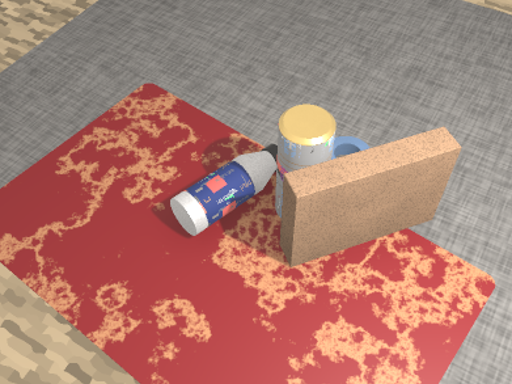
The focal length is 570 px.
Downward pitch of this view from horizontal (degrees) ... 51
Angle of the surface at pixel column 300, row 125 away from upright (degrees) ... 90
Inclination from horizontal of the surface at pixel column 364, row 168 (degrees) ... 1
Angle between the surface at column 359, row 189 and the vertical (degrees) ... 0
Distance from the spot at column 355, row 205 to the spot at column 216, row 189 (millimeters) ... 145
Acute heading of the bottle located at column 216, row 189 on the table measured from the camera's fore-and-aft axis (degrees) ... 49
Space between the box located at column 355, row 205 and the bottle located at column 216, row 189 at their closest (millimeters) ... 58
